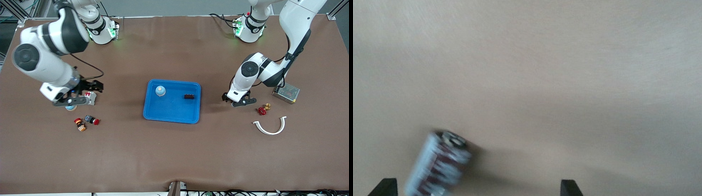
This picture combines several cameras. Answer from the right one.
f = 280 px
Operator: What left-right shift would put the TCP in line with the silver-and-maroon capacitor at (438, 170)?
Robot: left by 2.7cm
Operator: For the silver-and-maroon capacitor at (438, 170), give the up-or-down offset from the gripper's boresight in the wrist image.
Robot: up by 0.9cm
Operator: camera to the silver-and-maroon capacitor at (438, 170) distance pls
Robot: 17.8cm
